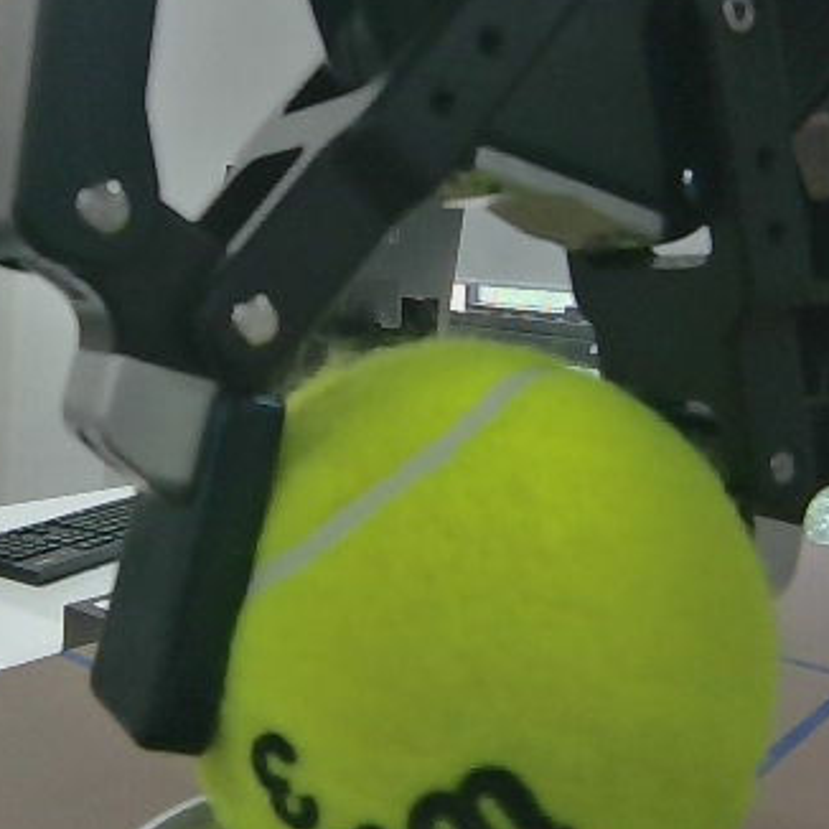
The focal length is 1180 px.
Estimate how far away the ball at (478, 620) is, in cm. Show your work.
Physical size ≈ 5.8 cm
Endpoints: (237, 620), (774, 620)
Apparent size = 774 − 237 = 537 px
Depth = focal length × physical size / apparent size = 1180 × 5.8 / 537 = 12.7 cm
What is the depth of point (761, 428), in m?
0.162
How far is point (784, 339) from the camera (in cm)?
16.2
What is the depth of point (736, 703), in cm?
12.2
